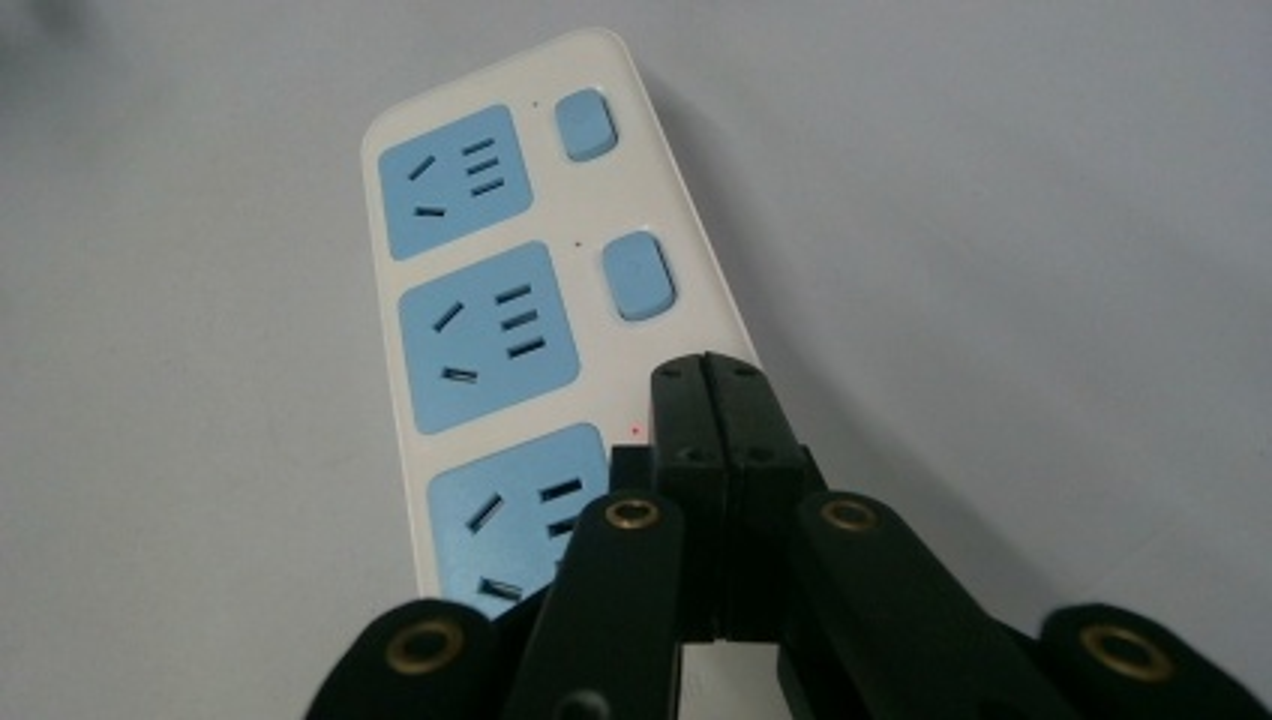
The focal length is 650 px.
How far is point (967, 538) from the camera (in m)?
0.123
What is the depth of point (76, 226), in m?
0.219
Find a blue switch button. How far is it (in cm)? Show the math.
Location: (637, 277)
Endpoints: (609, 287), (665, 266)
Size in the image = √((665 − 609)² + (287 − 266)²) = 60 px
True size ≈ 1.1 cm
Distance = focal length × true size ÷ size in the image = 650 × 1.1 ÷ 60 = 11.9 cm
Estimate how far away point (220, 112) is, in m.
0.224
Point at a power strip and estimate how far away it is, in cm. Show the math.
Location: (550, 277)
Endpoints: (391, 383), (709, 251)
Size in the image = √((709 − 391)² + (383 − 251)²) = 344 px
True size ≈ 6.8 cm
Distance = focal length × true size ÷ size in the image = 650 × 6.8 ÷ 344 = 12.8 cm
